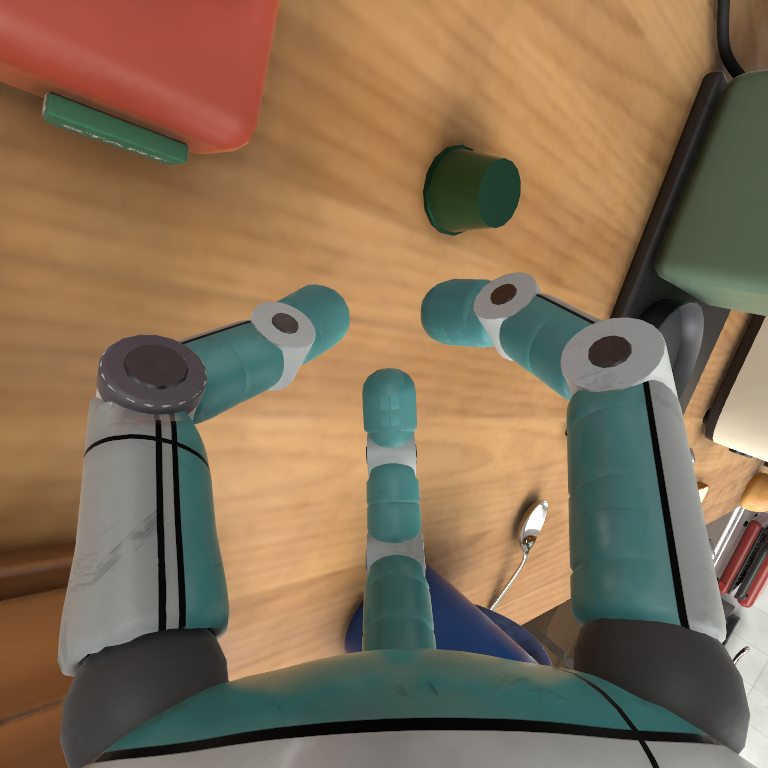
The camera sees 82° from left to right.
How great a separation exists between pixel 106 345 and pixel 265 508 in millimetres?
95

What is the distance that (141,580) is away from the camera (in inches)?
1.89

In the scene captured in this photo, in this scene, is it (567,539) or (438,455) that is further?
(567,539)

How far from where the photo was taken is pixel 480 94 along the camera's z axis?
0.615ft

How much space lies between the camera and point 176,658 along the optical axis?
46mm

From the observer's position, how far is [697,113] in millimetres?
287

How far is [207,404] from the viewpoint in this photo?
0.074m

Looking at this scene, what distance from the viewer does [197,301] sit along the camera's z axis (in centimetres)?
14.8

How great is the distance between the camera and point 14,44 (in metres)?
0.078

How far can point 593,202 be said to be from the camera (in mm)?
263

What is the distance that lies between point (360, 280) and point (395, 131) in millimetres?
58

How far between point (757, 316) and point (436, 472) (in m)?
0.510

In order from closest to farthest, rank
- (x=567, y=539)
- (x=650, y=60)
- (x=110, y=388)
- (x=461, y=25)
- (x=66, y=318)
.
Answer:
(x=110, y=388), (x=66, y=318), (x=461, y=25), (x=650, y=60), (x=567, y=539)

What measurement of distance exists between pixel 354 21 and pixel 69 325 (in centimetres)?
13.3

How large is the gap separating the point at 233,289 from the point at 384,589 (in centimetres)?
10.9

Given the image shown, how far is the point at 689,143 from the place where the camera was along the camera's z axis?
0.951 feet

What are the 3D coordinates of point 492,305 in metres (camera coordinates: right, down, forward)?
(0.022, -0.016, 0.091)

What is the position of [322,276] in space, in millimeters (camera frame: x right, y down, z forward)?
(-24, -42, 172)

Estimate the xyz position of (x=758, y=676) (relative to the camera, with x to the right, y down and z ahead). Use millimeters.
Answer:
(1522, 1189, 1794)

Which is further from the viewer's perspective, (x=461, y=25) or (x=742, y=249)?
(x=742, y=249)

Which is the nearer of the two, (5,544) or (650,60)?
(5,544)

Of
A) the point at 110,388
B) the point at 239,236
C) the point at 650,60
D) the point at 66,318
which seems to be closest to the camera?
the point at 110,388

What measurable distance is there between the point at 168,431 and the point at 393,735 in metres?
0.048
